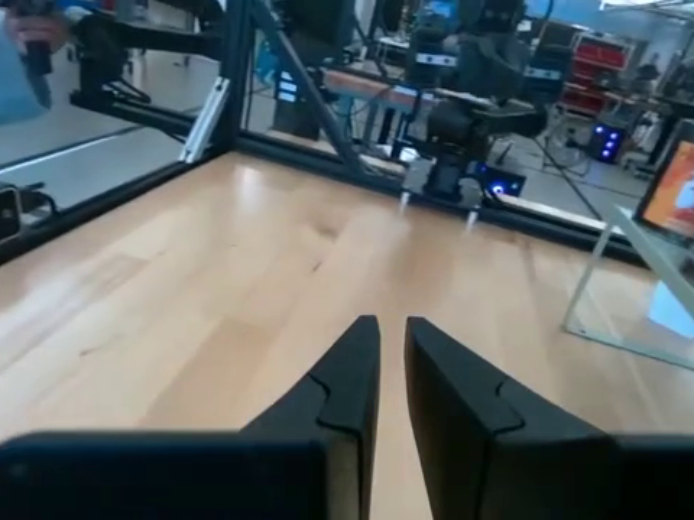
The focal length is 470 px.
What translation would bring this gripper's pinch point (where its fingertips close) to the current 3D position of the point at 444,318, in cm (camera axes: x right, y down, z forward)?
(8.4, 3.9, 34.9)

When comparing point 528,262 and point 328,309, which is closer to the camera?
point 328,309

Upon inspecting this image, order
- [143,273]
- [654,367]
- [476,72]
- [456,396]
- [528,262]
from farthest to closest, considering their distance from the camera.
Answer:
[528,262]
[476,72]
[654,367]
[143,273]
[456,396]

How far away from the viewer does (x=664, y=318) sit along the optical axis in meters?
0.55

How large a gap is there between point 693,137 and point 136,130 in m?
0.73

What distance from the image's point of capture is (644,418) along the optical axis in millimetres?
387

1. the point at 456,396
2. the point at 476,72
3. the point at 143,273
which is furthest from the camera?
the point at 476,72

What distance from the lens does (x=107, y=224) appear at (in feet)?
1.57

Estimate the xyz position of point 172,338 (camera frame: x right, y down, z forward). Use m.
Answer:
(-0.130, 0.059, 0.352)

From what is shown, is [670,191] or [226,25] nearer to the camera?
[670,191]

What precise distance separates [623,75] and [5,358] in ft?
15.01

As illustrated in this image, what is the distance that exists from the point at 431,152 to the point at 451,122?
0.214ft

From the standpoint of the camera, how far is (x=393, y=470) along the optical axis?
0.953 ft

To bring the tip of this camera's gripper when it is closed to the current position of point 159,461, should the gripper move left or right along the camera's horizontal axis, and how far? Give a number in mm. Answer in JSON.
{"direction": "left", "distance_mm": 25}

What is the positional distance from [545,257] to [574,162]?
394.7 cm

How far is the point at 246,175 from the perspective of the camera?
0.68 metres

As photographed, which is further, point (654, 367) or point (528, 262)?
point (528, 262)

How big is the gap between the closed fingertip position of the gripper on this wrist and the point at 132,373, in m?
0.26

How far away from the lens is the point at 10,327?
326 mm

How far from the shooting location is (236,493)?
3.4 cm

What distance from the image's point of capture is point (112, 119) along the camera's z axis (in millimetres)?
787

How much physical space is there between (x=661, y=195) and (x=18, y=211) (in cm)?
53.2

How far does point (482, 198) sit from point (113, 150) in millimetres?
543

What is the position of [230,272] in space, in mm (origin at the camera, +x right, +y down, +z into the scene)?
(-111, 12, 450)

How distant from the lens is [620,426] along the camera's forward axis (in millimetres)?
371

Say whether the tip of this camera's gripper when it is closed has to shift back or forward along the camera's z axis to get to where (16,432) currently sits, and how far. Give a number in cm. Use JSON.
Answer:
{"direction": "forward", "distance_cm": 15.0}

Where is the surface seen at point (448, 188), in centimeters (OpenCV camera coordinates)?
(15.7, -11.0, 72.3)
